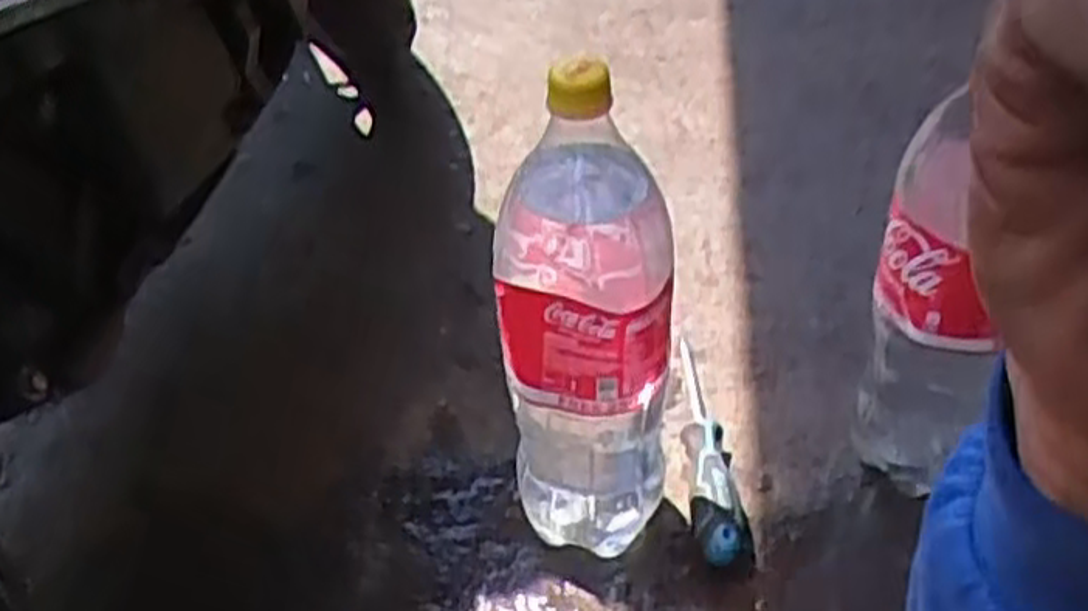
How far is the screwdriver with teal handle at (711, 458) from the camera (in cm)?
77.8
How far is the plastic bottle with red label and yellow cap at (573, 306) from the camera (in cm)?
64.4
